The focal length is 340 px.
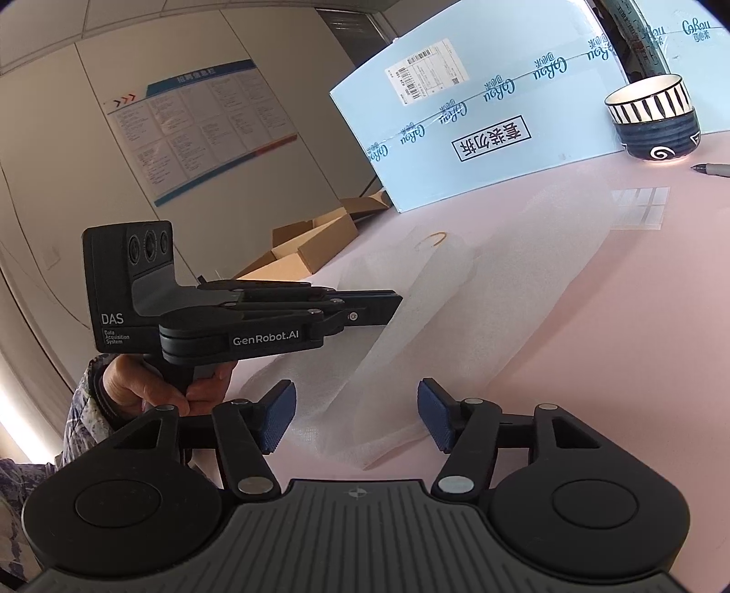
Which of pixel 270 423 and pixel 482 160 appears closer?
pixel 270 423

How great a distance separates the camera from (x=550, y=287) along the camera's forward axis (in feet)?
0.625

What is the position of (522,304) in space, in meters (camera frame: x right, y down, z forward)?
(0.104, 0.000, 0.193)

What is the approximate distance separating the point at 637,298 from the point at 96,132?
2.177m

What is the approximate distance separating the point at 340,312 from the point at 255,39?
2.891 meters

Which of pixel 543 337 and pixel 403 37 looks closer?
pixel 543 337

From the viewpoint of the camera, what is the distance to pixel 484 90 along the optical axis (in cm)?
39.8

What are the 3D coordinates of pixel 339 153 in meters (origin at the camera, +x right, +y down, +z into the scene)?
(-0.114, -1.195, 2.517)

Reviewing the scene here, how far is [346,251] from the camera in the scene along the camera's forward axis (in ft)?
1.954

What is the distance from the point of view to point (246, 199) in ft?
6.374

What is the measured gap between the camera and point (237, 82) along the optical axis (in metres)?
1.913

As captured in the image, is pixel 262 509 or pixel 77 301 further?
pixel 77 301

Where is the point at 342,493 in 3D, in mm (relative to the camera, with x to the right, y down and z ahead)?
(-2, 33, 53)

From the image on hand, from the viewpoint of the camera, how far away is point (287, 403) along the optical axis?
12.1 cm

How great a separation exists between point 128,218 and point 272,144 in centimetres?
109.5

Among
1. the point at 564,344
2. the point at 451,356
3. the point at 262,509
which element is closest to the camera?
the point at 262,509

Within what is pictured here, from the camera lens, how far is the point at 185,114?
65.57 inches

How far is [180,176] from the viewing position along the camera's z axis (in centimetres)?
165.7

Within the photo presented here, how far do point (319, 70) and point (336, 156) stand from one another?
0.903 m

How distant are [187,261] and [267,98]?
4.413 ft

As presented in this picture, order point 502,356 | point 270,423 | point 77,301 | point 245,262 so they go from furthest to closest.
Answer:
point 245,262 → point 77,301 → point 502,356 → point 270,423

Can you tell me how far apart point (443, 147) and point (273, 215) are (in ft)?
5.664

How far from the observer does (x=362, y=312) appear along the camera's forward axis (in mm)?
208
